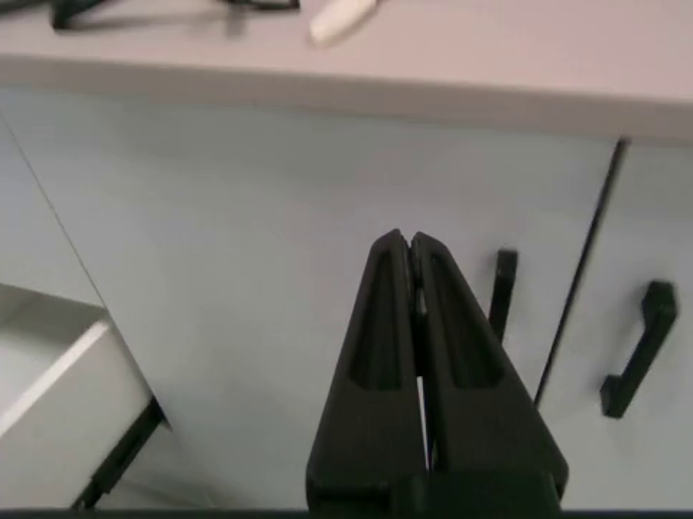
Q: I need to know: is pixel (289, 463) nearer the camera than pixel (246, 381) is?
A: No.
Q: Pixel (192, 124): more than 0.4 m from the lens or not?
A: No.
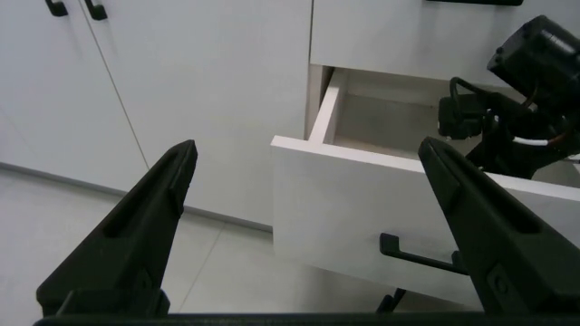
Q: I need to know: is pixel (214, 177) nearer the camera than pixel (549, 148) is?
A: No.
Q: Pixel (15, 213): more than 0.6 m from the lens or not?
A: Yes.
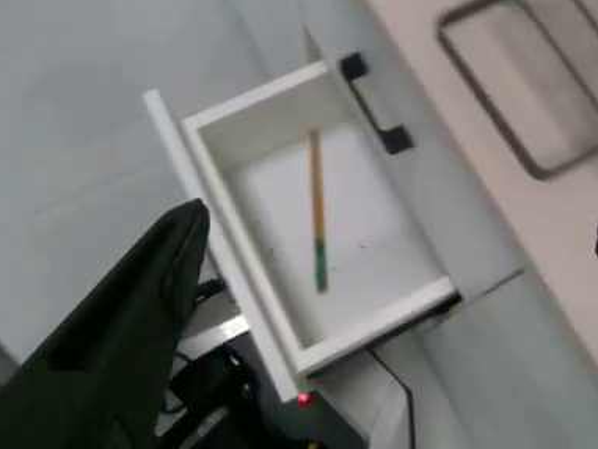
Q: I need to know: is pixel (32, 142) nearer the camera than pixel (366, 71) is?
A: No.
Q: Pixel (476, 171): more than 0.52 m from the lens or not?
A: No.
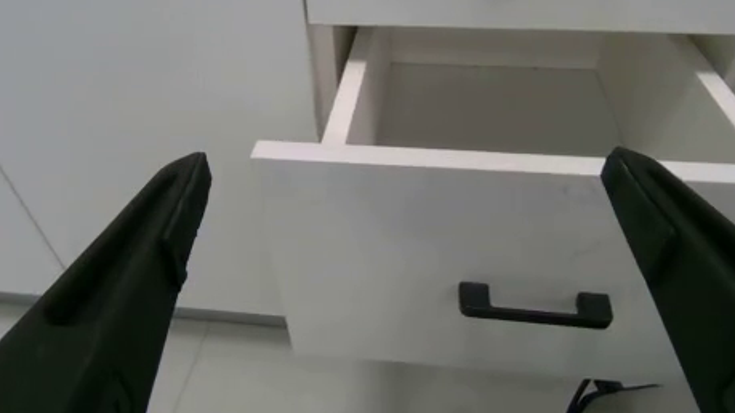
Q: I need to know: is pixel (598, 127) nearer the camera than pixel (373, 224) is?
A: No.
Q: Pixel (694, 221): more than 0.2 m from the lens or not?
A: No.
